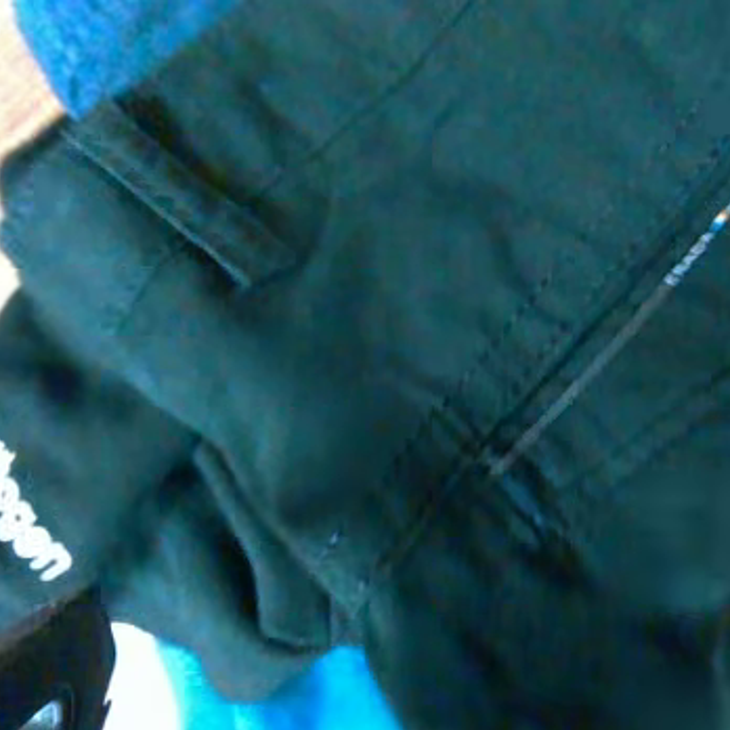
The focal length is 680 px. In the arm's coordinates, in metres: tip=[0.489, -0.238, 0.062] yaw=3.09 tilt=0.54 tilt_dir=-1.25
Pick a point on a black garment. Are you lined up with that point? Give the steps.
Black garment: at (345, 240)
Going straight down, the gripper lands at: (479, 560)
Gap right in the picture ≈ -0.029 m
Gap up in the picture ≈ 0.068 m
Picture right, in the arm's axes = (cos(yaw), sin(yaw)) = (cos(3.09), sin(3.09)) = (-0.999, 0.052)
Picture up, in the arm's axes = (-sin(yaw), cos(yaw)) = (-0.052, -0.999)
Move = gap right · picture right + gap up · picture up = -0.029 · (-0.999, 0.052) + 0.068 · (-0.052, -0.999) = (0.025, -0.069) m
Target = tip + move = (0.489, -0.238) + (0.025, -0.069) = (0.514, -0.307) m
Length of the move = √(0.025² + (-0.069)²) = 0.073 m
Lined up (within 0.02 m)? 0.073 ≥ 0.02, so no
